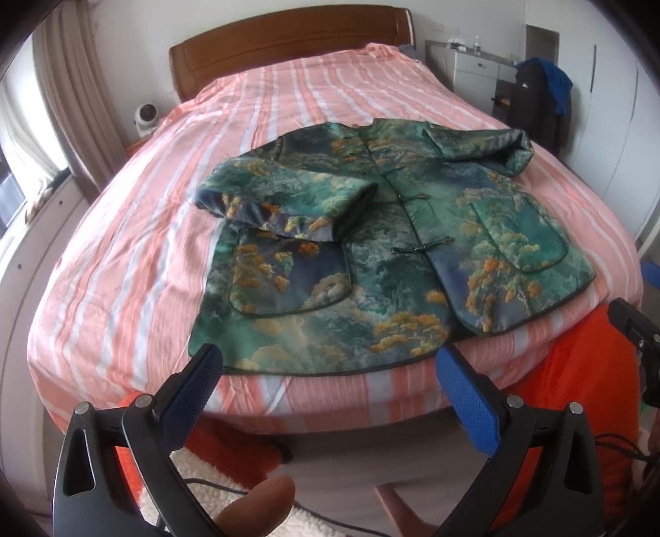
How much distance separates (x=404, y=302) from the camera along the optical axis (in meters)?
0.283

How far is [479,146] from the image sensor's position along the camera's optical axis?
1.365 ft

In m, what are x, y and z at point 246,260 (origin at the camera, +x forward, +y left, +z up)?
(0.342, 0.111, 0.019)

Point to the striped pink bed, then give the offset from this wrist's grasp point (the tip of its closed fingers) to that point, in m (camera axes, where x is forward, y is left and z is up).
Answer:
(136, 231), offset (0.323, 0.433, 0.132)

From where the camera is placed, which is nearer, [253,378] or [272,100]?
[253,378]

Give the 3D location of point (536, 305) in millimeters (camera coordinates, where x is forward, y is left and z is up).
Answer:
(250, -277, -40)

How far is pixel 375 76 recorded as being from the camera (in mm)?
1202

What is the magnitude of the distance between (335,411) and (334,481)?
2.124 ft

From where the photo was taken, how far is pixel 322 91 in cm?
100.6

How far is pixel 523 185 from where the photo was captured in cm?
41.9

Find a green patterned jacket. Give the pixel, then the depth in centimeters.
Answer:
[383,256], 32.5 centimeters

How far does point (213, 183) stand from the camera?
0.417 m

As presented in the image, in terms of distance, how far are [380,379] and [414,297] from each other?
0.102 metres

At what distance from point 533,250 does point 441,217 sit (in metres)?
0.161

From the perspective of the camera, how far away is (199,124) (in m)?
0.881

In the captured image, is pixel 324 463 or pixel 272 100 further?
pixel 272 100

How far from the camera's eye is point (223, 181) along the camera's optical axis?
423 millimetres

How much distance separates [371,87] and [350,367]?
4.285 ft

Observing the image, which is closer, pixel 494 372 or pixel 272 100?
pixel 494 372
